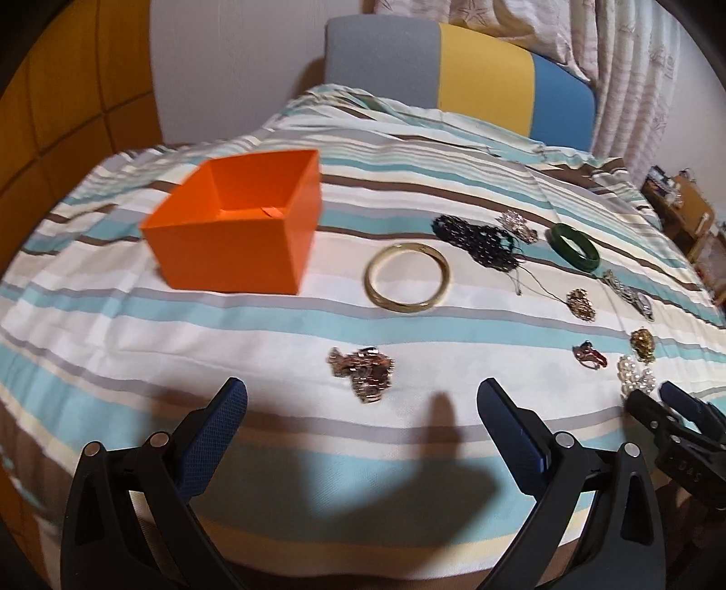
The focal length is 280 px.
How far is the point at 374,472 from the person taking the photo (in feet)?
0.348

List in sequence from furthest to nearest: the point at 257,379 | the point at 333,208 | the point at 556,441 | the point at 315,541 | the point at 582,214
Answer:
the point at 582,214, the point at 333,208, the point at 257,379, the point at 315,541, the point at 556,441

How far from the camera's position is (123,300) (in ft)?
0.519

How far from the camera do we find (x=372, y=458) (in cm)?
11.1

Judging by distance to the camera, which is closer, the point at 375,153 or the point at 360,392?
the point at 360,392

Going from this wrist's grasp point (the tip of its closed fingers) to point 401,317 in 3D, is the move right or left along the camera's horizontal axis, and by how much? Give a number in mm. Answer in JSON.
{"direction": "right", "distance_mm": 23}

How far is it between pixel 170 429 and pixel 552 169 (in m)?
0.665

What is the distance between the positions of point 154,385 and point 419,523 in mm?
150

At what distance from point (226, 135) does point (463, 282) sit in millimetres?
1440

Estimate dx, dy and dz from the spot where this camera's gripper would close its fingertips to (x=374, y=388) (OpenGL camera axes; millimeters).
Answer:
(6, -7, -4)

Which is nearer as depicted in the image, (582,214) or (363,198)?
(363,198)

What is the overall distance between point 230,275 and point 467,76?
0.989 meters

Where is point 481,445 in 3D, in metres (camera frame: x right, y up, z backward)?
(0.057, -0.068, -0.114)

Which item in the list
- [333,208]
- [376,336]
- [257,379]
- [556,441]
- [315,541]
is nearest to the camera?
[556,441]

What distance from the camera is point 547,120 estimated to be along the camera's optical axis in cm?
71.8

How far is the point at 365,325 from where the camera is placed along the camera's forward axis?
0.159 m

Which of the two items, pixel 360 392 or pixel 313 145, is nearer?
pixel 360 392

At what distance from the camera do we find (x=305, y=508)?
93 millimetres

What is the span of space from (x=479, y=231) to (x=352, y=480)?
0.199 meters

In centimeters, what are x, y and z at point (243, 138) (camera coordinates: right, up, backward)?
(-17.6, 24.3, -33.3)

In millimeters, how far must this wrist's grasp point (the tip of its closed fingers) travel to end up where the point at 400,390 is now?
21

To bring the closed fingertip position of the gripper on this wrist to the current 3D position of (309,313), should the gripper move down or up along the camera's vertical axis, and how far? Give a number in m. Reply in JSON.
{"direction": "up", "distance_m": 0.029}

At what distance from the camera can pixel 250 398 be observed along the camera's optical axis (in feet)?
0.409

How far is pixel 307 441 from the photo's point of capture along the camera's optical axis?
0.372ft

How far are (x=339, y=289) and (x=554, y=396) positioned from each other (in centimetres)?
14.9

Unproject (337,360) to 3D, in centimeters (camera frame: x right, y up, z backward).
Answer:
(-1.3, -2.9, -14.4)

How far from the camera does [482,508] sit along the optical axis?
0.093m
